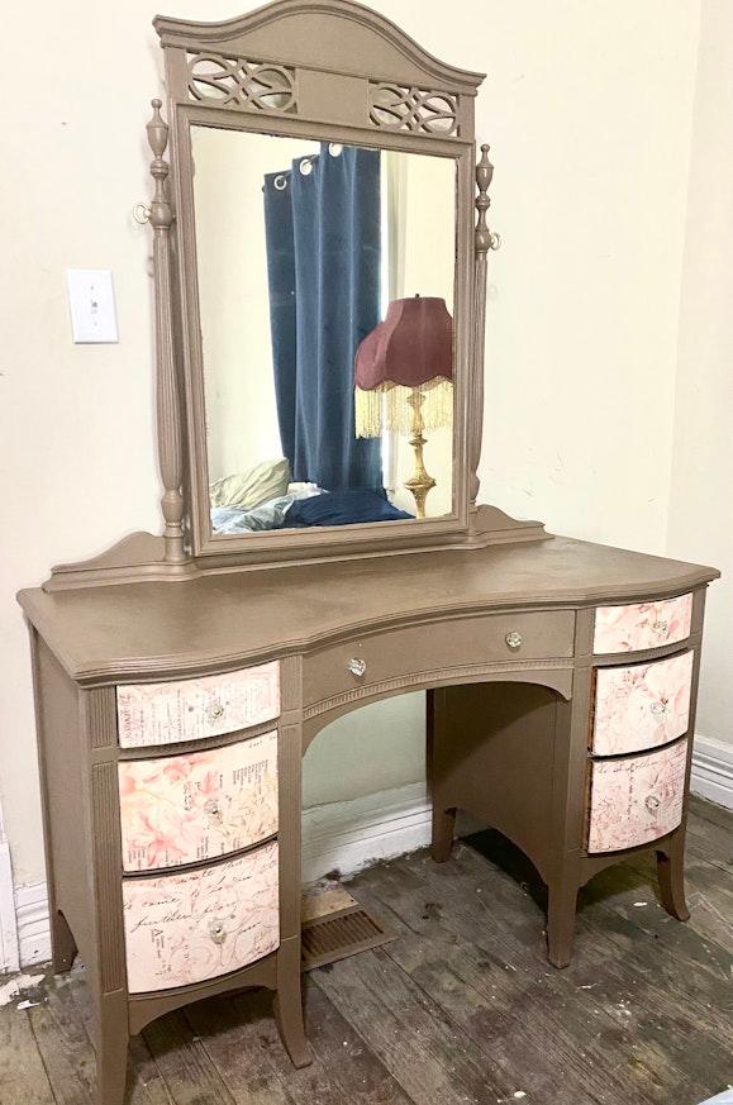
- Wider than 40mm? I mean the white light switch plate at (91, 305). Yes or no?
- Yes.
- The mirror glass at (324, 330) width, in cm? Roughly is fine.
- Best guess: 42cm.
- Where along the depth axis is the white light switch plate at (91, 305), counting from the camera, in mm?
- I'd estimate 2078mm.
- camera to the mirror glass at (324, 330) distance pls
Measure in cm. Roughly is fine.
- 222cm or so.
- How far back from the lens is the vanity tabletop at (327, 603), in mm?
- The vanity tabletop at (327, 603) sits about 1986mm away.
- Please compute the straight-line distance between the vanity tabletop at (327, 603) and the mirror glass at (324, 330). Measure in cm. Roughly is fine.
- approx 50cm
